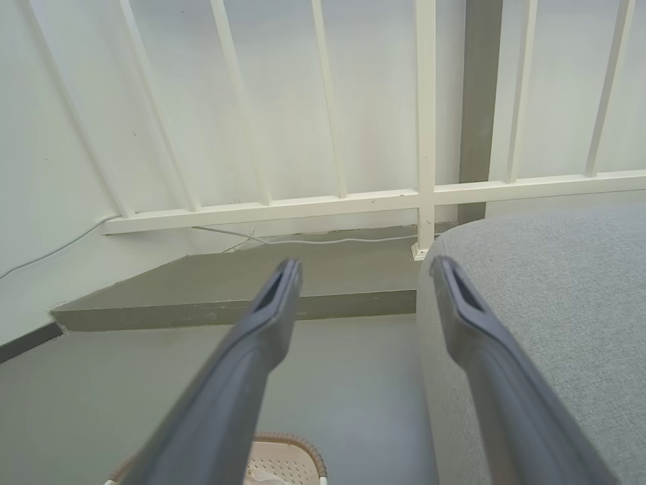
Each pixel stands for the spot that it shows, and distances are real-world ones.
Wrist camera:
A straight line from the spot at pixel (202, 268) to the spot at pixel (627, 146) would be 114 centimetres long.
Comparing how far the spot at pixel (272, 297) and the spot at pixel (103, 235) are from the camera, the farther is the spot at pixel (103, 235).
Of the spot at pixel (271, 149) and the spot at pixel (627, 146), the camera is farther from the spot at pixel (271, 149).
